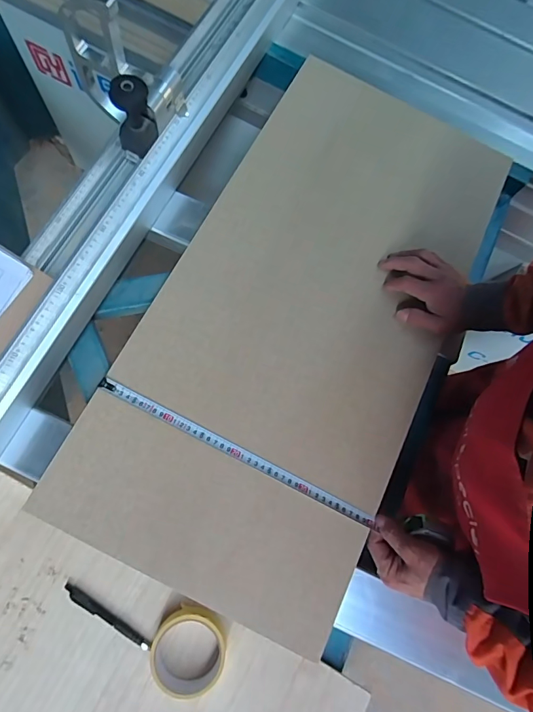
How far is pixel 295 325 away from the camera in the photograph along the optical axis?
0.589 meters

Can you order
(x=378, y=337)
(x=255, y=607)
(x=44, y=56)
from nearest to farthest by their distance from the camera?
1. (x=255, y=607)
2. (x=378, y=337)
3. (x=44, y=56)

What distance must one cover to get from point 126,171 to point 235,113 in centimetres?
49.4

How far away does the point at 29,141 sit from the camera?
1.374 m

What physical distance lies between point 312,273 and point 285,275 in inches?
1.68

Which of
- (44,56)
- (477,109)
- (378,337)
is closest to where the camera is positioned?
(378,337)

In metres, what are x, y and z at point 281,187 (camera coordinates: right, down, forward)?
(0.024, -0.270, 0.661)

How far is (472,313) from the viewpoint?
0.580 m

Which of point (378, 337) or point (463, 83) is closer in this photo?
point (378, 337)

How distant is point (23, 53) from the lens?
109.4cm

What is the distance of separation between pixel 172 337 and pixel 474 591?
1.528ft

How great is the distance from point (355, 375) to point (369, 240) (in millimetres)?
228

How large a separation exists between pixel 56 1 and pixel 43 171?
0.666m

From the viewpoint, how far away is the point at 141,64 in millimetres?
939

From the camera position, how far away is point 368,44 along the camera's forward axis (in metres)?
0.755

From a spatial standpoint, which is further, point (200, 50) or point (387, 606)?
point (200, 50)

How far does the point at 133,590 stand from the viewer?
0.537 m

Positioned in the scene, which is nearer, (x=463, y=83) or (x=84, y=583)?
(x=84, y=583)

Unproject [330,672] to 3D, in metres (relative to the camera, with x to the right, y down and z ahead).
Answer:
(0.081, 0.401, 0.523)

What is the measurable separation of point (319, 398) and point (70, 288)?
0.357 metres

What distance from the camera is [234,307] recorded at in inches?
23.13

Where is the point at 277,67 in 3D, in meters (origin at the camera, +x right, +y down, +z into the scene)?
(0.019, -0.516, 0.739)

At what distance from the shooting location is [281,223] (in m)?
0.633
